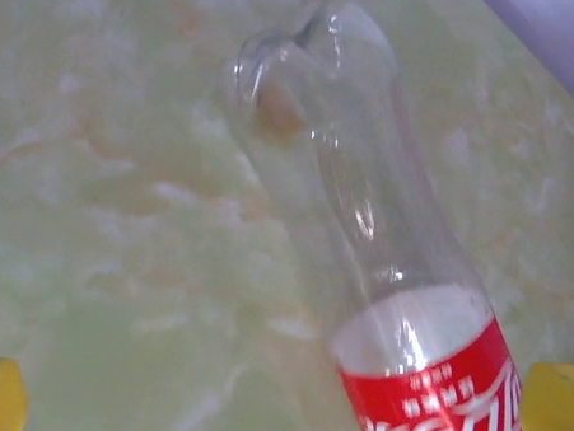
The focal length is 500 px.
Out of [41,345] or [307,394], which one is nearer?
[41,345]

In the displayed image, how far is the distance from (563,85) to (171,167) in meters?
0.27

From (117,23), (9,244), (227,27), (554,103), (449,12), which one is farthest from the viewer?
(554,103)

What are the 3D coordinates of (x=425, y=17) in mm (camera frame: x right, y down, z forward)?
(70, -100, 251)

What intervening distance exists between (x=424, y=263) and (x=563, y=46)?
0.21 metres

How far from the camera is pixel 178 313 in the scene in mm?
179

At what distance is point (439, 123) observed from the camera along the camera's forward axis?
0.25m

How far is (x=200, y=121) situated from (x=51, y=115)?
0.172 feet

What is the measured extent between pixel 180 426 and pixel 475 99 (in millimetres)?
212

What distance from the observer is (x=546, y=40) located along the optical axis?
303mm

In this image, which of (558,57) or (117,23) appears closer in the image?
(117,23)

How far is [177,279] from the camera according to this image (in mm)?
180

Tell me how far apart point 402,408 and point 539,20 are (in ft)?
0.80

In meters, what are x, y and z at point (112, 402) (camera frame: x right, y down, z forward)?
(-0.058, 0.062, 0.166)

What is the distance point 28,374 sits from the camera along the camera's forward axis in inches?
6.06

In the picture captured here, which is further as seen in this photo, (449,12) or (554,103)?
(554,103)

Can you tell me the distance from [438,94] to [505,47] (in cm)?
6.4

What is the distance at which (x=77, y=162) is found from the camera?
0.541ft

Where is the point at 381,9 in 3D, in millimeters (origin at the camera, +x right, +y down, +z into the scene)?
(45, -98, 237)

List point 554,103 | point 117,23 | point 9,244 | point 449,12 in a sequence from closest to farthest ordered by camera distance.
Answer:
point 9,244
point 117,23
point 449,12
point 554,103

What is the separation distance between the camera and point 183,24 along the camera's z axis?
0.19 metres

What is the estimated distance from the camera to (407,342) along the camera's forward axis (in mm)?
164

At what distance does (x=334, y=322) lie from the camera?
7.79 inches
